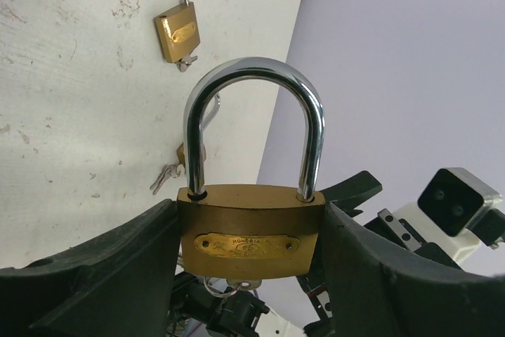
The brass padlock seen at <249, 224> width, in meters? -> Around 0.055 m.
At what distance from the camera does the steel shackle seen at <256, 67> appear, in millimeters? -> Around 105 mm.
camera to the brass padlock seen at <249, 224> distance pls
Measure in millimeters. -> Around 129 mm.
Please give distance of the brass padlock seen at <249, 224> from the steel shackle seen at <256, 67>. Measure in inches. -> Around 2.5 in.
